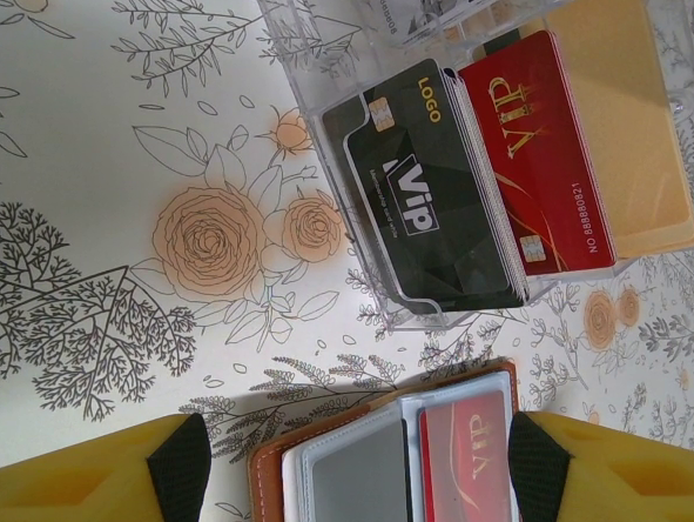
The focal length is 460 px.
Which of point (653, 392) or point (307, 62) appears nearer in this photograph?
point (307, 62)

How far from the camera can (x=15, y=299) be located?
0.13 m

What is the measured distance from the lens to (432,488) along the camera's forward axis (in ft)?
0.64

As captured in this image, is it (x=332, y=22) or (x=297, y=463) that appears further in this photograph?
(x=332, y=22)

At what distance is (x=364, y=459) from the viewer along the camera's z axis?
17.1 cm

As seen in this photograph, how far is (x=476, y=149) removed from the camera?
158mm

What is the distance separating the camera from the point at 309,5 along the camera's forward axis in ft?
0.62

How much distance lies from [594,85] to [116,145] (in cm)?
16.2

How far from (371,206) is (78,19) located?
11.7 centimetres

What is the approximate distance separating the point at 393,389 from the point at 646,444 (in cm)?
13.7

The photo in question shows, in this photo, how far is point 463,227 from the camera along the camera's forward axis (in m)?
0.17

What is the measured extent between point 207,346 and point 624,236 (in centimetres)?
15.9

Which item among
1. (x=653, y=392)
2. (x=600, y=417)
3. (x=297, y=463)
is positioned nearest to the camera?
(x=297, y=463)

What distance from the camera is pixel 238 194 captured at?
169mm

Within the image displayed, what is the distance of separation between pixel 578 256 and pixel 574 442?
0.11 m

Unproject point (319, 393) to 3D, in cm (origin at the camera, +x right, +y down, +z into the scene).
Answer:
(-1.1, 5.3, 18.3)

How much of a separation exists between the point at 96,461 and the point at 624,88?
0.18 meters

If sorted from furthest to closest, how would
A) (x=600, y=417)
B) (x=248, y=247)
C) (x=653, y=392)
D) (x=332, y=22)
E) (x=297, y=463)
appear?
(x=653, y=392)
(x=600, y=417)
(x=332, y=22)
(x=248, y=247)
(x=297, y=463)

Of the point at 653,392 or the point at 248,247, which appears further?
the point at 653,392

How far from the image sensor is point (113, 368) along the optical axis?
0.14 meters

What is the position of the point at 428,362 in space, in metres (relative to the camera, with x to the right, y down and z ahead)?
(0.038, 0.048, 0.216)

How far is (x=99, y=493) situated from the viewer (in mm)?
61

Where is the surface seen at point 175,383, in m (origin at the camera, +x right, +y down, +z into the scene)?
(-0.058, 0.041, 0.153)
